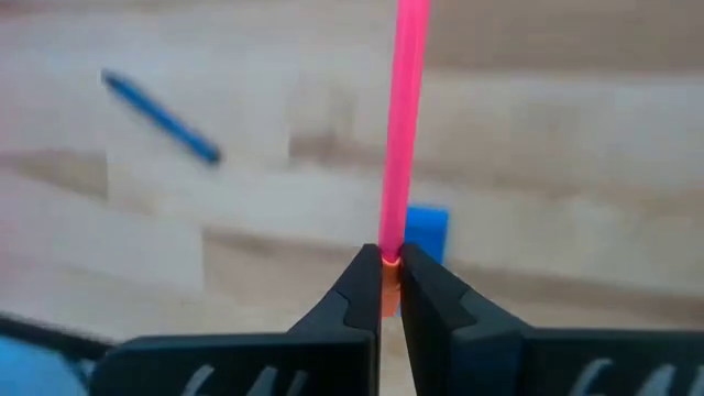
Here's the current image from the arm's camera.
is the surface at (14, 350) more distant from the lens than the surface at (449, 273)
Answer:
Yes.
How far away from the viewer does the surface at (248, 160) sit? Measure in millimeters. No need to be exact. Just the number.
Answer:
197
Would you say the surface at (550, 174) or the surface at (77, 301) is farther from the camera?
Answer:
surface at (77, 301)
At what distance from the camera does the surface at (31, 31) appear? Measure in millimeters. No need to be exact. Just the number.
Answer:
225
What depth would a depth sensor at the camera report for the surface at (321, 145)? Measure in millimeters. No need to be exact. Just the number.
Answer:
184
I need the actual distance from the surface at (248, 160) to the surface at (14, 350), not the on-screen one. Measure in millimeters. No need to be exact. Just the number.
Answer:
272
What's the distance between the surface at (449, 273) and the surface at (550, 174)? Measure in millimeters. No need to be exact. Just the number.
Answer:
101
